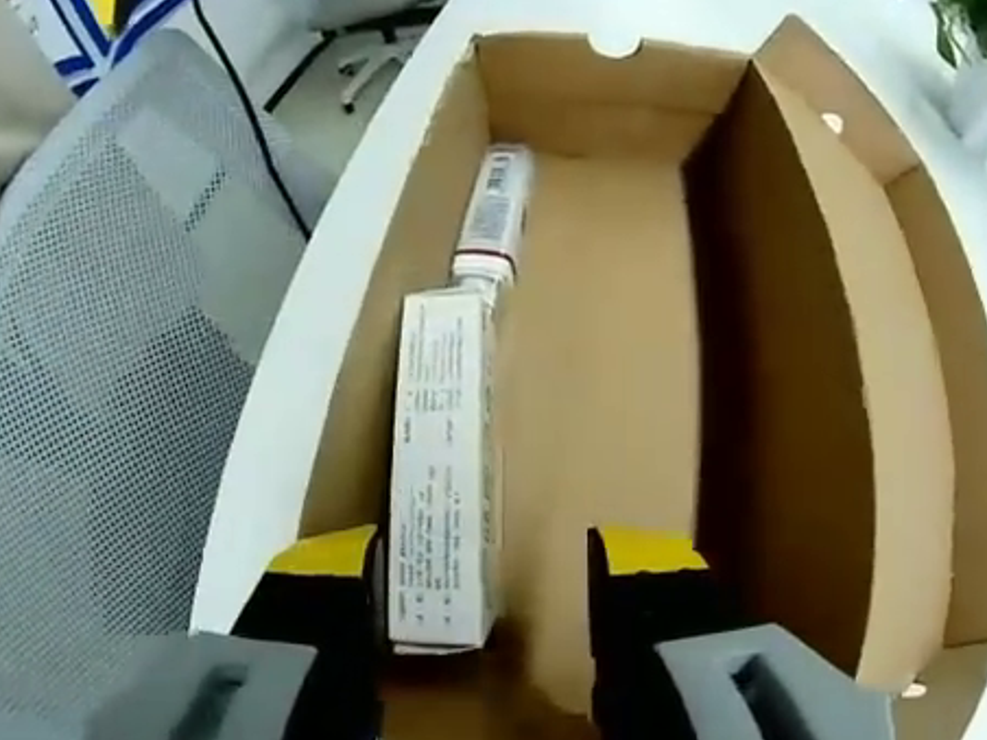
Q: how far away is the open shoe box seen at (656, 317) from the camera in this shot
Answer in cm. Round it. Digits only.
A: 22
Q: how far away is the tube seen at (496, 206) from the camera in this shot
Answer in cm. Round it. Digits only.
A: 22
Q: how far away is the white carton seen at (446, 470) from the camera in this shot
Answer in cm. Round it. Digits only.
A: 13
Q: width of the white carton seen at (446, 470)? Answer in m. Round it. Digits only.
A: 0.03
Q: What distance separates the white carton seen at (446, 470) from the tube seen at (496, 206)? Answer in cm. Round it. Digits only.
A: 14
